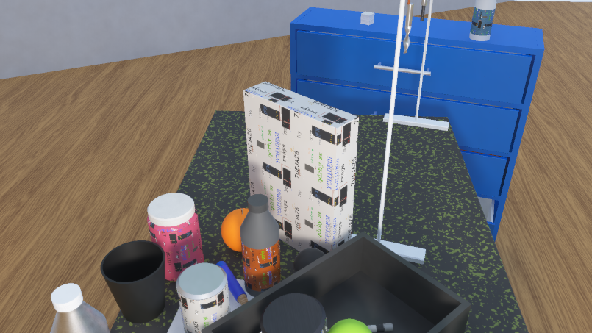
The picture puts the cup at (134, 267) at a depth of 0.792 m.
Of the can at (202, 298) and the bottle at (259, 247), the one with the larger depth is the bottle.
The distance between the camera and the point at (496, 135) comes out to 1.463 m.
